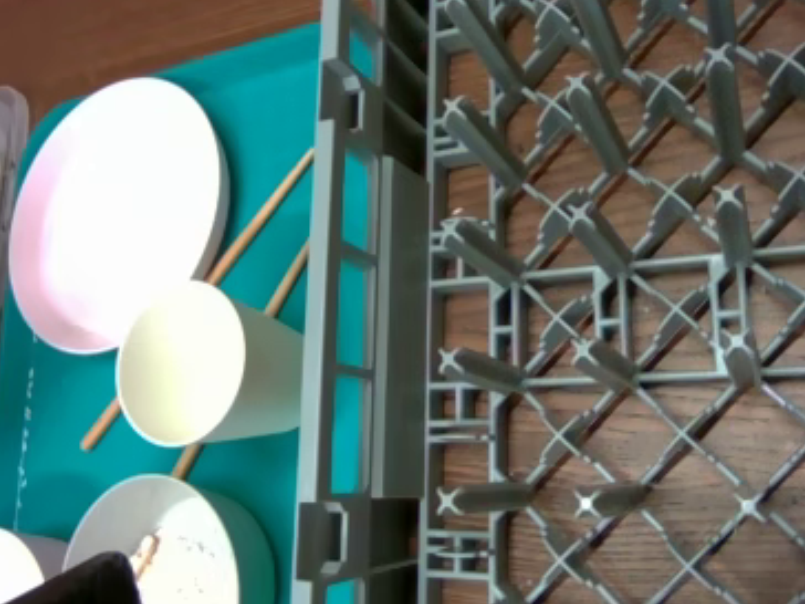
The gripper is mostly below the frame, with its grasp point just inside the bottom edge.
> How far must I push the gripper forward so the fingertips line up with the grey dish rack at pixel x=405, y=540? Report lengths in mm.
205 mm
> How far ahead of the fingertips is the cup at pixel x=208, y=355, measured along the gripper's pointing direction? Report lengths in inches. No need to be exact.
9 in
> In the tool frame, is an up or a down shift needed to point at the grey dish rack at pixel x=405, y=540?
down
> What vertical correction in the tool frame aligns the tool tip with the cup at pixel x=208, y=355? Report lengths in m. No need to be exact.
0.08 m down
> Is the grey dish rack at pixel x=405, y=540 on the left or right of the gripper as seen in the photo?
left
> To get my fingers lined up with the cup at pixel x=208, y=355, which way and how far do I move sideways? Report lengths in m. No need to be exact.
0.13 m to the left
